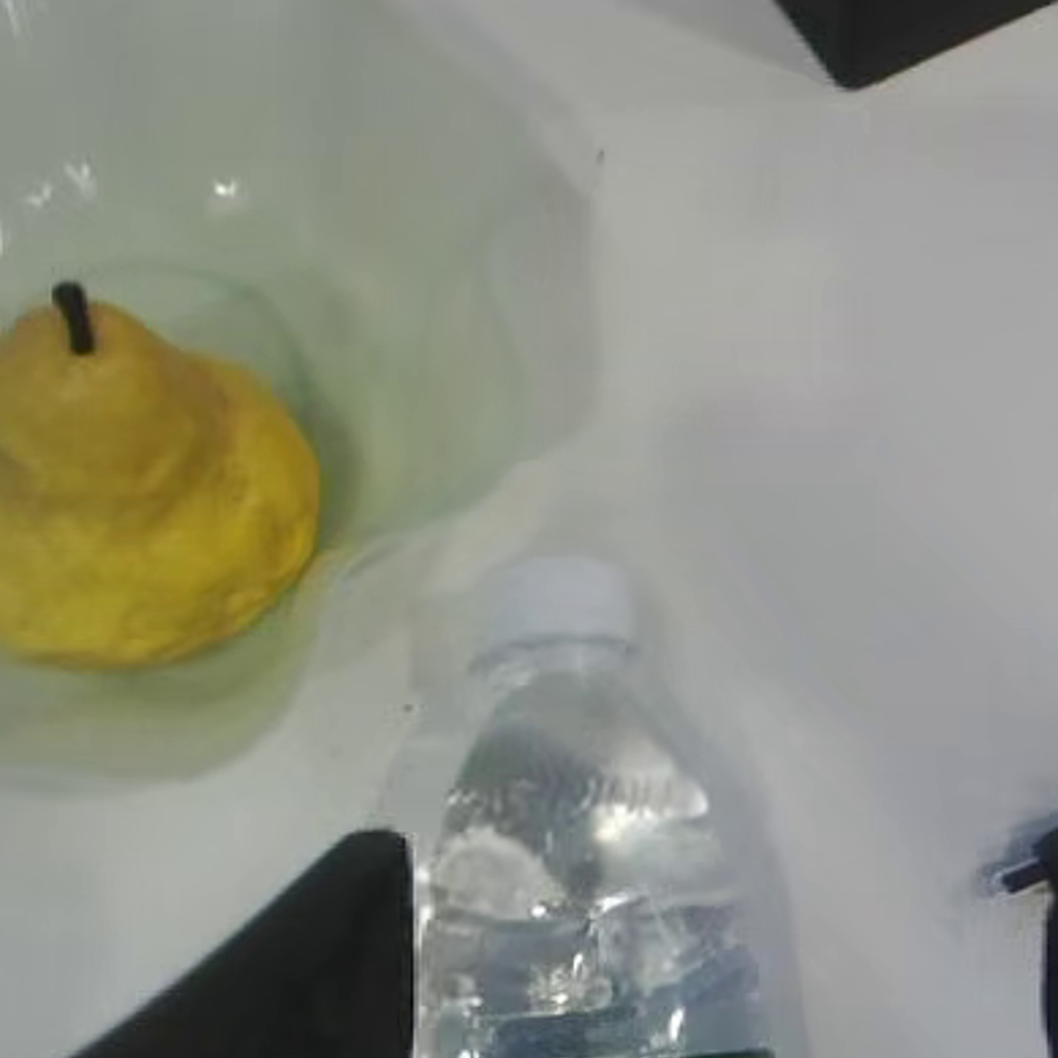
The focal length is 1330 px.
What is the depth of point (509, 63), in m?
0.356
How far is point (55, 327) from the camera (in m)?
0.224
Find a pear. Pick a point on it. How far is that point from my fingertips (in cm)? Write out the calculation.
Where the fingertips would meet: at (729, 923), depth ~ 12.0 cm
Pear: at (112, 496), depth ~ 23.4 cm
Forward = object depth - fingertip depth = 23.4 - 12.0 = 11.4 cm
Right of the fingertips ~ -10.5 cm
Down from the fingertips ~ -4.5 cm
Straight-line distance = sqrt(forward**2 + right**2 + down**2) = sqrt(11.4**2 + (-10.5)**2 + (-4.5)**2) = 16.1 cm
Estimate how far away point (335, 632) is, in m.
0.293
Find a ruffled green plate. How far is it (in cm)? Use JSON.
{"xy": [447, 289], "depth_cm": 29.7}
